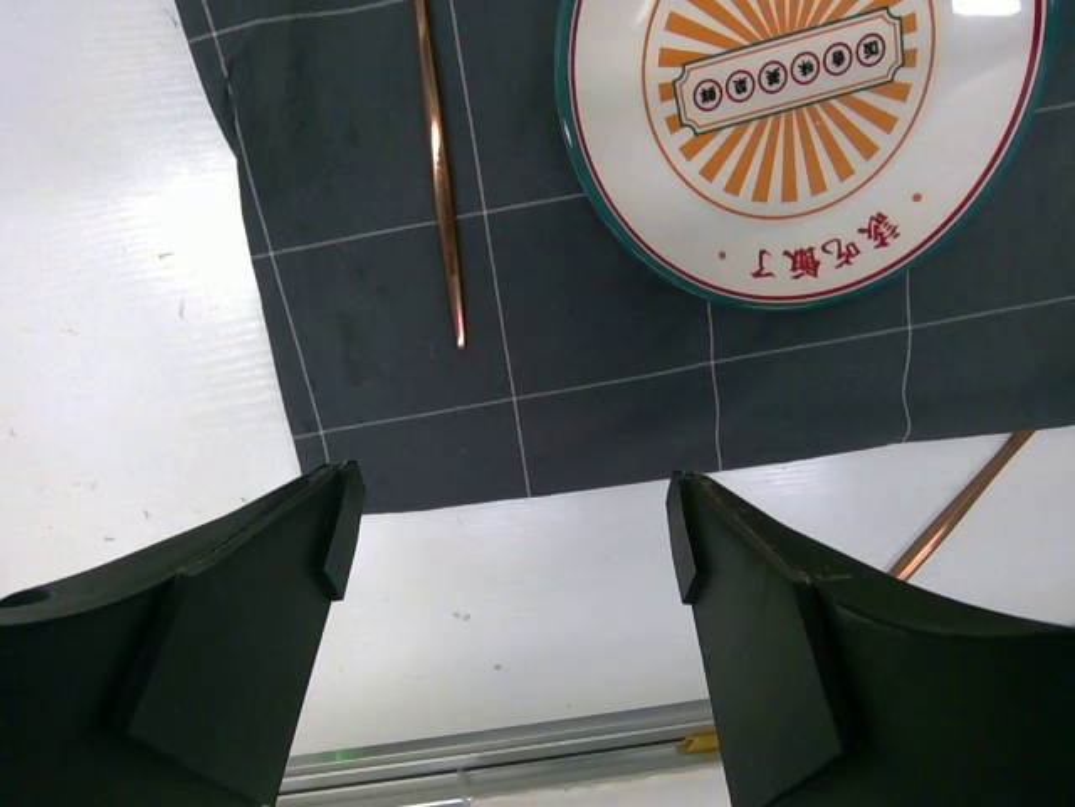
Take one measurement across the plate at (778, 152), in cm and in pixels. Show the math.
Actual size ≈ 18.5 cm
Opposite edges: (571, 153), (1008, 153)
Apparent size = 1008 - 571 = 437 px
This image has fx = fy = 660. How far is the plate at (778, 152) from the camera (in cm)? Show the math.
Distance = focal length * actual size / apparent size = 660 * 18.5 / 437 = 27.9 cm
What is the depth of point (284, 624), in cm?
11.5
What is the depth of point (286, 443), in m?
0.329
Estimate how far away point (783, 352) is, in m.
0.318
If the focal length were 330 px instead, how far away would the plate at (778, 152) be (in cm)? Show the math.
Distance = focal length * actual size / apparent size = 330 * 18.5 / 437 = 14.0 cm
